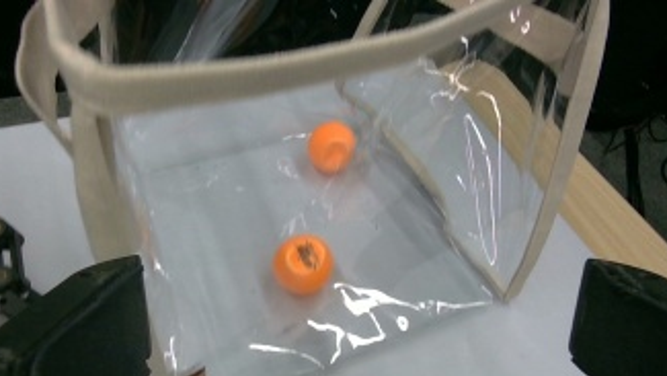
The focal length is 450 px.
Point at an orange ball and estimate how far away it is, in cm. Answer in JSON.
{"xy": [333, 138], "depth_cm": 35.7}
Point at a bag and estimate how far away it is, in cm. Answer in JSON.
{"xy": [302, 134], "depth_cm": 40.0}
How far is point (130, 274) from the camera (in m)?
0.078
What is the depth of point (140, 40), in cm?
26.0
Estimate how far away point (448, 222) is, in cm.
35.4
